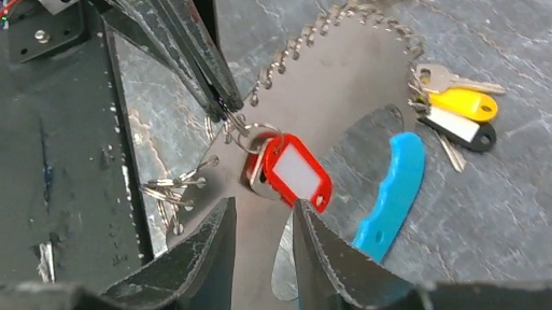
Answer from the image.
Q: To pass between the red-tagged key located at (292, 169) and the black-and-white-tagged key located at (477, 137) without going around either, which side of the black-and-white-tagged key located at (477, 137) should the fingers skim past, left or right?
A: Left.
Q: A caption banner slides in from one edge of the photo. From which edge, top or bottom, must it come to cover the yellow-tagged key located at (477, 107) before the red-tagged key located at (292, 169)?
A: Top.
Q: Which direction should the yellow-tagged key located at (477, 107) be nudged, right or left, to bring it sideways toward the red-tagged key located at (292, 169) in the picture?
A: Left.
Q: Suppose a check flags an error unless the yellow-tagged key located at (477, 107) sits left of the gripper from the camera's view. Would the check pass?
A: No.
